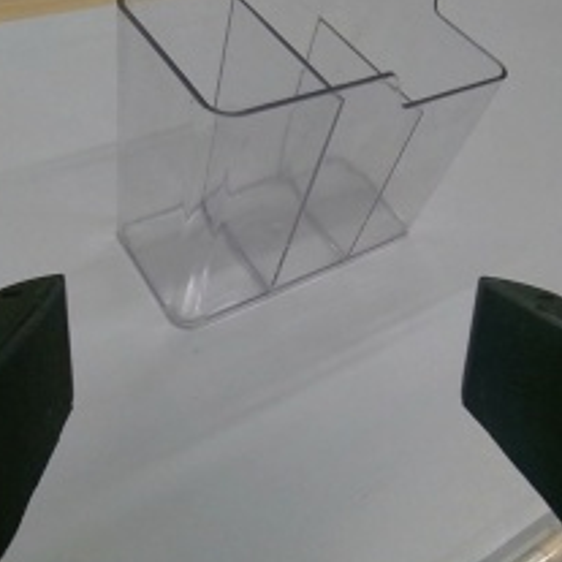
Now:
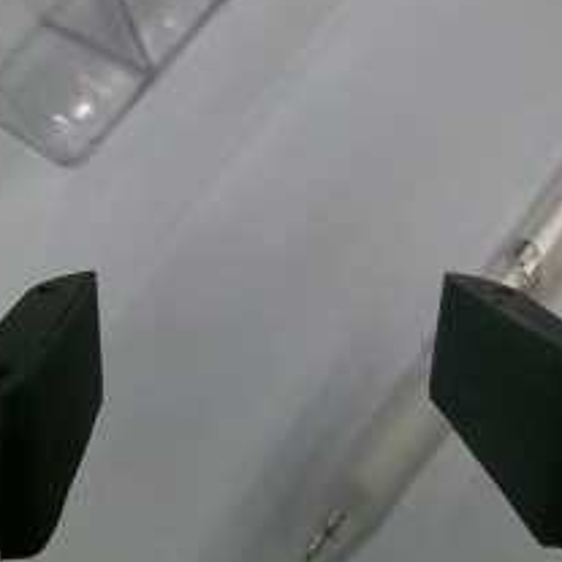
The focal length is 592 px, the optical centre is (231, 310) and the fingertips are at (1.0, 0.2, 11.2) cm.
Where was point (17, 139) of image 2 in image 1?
[144, 282]
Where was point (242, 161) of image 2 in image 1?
[314, 393]
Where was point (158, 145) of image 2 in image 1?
[254, 346]
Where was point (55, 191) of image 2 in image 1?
[156, 340]
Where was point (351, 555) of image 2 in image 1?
out of view
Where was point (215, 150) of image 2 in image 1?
[296, 374]
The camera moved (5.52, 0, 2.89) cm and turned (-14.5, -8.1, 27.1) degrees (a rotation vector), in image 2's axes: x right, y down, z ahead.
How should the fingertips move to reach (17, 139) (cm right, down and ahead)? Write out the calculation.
In image 1: (144, 282)
Lens distortion: small
Corrected for the turn = (144, 282) rotated by (14.5, 8.1, -27.1) degrees = (185, 159)
Shift in x = 185 - 17 = 168 px
Pixels from centre = 185 - 231 = -46 px
Depth = (focal length * move right - pixels from centre * move ahead) / shift = (592 * 5.52 - (-46) * 2.89) / 168 = (3267.84 - (-132.94)) / 168 = 3400.78 / 168 = 20.2 cm
Right of the camera = (x - centre x) * depth / focal length = (17 - 231) * 20.2 / 592 = -7.3 cm
Down from the camera = (y - centre y) * depth / focal length = (139 - 310) * 20.2 / 592 = -5.8 cm
From the fingertips = (right, down, depth) - fingertips = (-7.3, -5.8, 20.2) - (1.0, 0.2, 11.2) = (-8.3, -6.0, 9.0) cm
Between the fingers? no
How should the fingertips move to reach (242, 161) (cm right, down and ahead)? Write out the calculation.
In image 1: (314, 393)
Lens distortion: small
Corrected for the turn = (314, 393) rotated by (14.5, 8.1, -27.1) degrees = (394, 179)
Shift in x = 394 - 242 = 152 px
Pixels from centre = 394 - 231 = 163 px
Depth = (focal length * move right - pixels from centre * move ahead) / shift = (592 * 5.52 - 163 * 2.89) / 152 = (3267.84 - 471.07) / 152 = 2796.77 / 152 = 18.4 cm
Right of the camera = (x - centre x) * depth / focal length = (242 - 231) * 18.4 / 592 = 0.3 cm
Down from the camera = (y - centre y) * depth / focal length = (161 - 310) * 18.4 / 592 = -4.6 cm
From the fingertips = (right, down, depth) - fingertips = (0.3, -4.6, 18.4) - (1.0, 0.2, 11.2) = (-0.7, -4.8, 7.2) cm
Between the fingers? no
